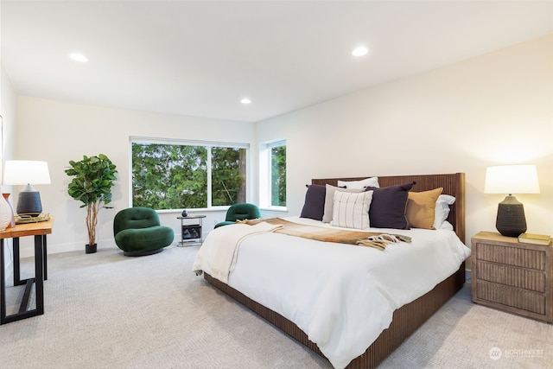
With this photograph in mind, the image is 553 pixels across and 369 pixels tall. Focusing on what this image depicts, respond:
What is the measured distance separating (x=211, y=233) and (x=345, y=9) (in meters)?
2.38

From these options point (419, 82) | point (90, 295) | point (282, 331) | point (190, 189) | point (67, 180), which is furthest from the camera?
point (190, 189)

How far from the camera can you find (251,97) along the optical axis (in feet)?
13.9

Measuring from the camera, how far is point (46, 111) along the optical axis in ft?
14.0

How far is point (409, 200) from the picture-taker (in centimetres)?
292

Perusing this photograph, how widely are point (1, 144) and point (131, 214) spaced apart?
6.03ft

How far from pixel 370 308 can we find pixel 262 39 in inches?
93.5

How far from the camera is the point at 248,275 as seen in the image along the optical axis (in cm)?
219

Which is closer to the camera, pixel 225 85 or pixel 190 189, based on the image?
pixel 225 85

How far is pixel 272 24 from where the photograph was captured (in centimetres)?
228

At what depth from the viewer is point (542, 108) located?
2488 mm

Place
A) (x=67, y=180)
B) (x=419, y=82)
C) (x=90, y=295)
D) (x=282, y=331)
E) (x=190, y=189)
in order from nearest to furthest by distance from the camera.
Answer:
(x=282, y=331) < (x=90, y=295) < (x=419, y=82) < (x=67, y=180) < (x=190, y=189)

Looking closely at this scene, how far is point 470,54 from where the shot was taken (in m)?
2.82

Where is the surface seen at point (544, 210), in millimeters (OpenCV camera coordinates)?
(2481, 240, 2490)

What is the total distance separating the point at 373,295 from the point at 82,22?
9.92ft

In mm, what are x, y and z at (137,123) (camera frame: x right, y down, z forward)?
(-2552, -1129, 4957)

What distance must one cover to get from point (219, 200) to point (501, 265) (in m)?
4.85

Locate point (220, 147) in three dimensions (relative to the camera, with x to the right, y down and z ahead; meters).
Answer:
(-1.23, -0.82, 5.94)

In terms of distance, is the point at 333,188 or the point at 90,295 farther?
the point at 333,188

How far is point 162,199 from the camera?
536 centimetres

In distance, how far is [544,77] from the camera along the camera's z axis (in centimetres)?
248

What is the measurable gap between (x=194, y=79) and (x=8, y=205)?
2.30 m

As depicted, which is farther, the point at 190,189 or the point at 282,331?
the point at 190,189
